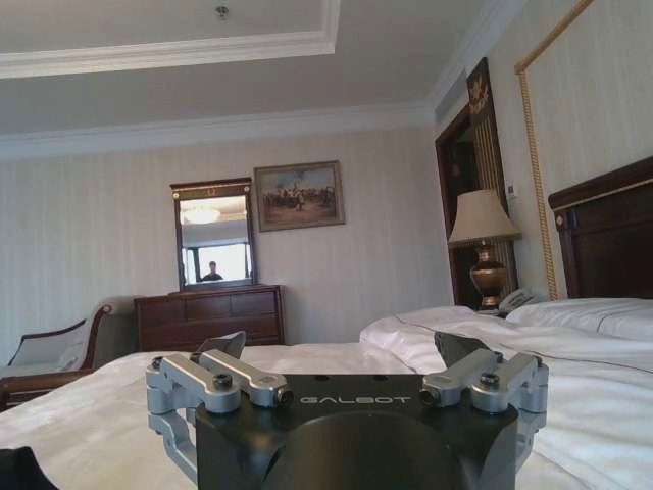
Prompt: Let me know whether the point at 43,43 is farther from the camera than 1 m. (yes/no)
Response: yes

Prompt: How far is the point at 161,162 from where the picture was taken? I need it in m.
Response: Looks like 3.717 m.

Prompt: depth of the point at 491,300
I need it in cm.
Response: The depth is 238.0 cm.

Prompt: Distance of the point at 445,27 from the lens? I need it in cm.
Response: Looks like 269.4 cm.

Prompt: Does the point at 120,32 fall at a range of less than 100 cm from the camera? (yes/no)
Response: no

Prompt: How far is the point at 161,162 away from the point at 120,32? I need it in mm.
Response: 1299 mm or so.

